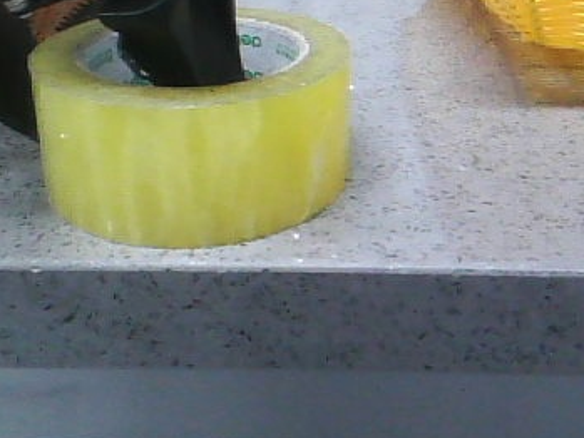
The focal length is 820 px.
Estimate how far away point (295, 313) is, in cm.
25.7
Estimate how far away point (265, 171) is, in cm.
25.7
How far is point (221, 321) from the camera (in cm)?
25.9
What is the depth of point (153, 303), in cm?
25.6
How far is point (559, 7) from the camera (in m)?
0.345
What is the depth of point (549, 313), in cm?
25.5
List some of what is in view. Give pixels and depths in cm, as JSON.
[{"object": "yellow tape roll", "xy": [126, 157], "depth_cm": 24.8}]
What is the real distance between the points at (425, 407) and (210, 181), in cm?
11.8
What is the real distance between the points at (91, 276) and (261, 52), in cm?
11.5
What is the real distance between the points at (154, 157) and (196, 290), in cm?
4.3
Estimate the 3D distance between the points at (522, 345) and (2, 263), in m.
0.164
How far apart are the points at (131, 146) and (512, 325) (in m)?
0.130
